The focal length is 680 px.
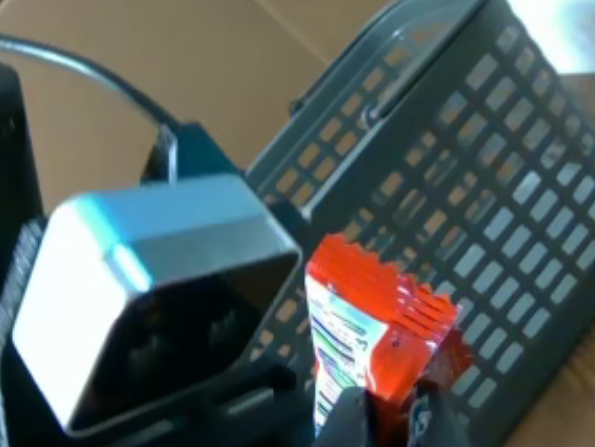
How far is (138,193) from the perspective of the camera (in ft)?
0.40

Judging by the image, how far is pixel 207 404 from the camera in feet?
0.59

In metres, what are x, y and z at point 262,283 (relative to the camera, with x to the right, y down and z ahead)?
(-0.006, 0.011, 0.132)

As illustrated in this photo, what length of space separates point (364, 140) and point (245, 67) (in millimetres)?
439

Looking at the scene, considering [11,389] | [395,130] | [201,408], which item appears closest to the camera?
[11,389]

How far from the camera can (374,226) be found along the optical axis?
1.563 ft

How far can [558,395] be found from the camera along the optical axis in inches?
21.38

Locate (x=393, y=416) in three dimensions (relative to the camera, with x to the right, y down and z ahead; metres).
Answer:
(0.013, 0.025, 0.089)

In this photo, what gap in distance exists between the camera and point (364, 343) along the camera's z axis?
0.10 meters

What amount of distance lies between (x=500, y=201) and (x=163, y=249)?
424mm

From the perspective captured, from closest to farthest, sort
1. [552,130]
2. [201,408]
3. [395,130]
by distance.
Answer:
[201,408], [395,130], [552,130]

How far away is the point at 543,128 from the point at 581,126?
0.126 feet

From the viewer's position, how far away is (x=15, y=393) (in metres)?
0.14

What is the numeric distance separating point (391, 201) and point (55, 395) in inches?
14.48

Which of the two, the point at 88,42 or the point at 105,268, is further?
the point at 88,42

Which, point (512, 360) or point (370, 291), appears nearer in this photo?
point (370, 291)

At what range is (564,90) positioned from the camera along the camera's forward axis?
502 millimetres

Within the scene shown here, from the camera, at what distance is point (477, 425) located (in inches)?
21.42

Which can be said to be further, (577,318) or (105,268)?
(577,318)

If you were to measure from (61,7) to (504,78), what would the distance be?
1.851 ft

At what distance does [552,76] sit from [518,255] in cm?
14.1

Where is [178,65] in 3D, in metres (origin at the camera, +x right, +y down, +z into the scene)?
(-0.143, -0.194, 0.848)

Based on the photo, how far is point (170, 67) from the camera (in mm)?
847
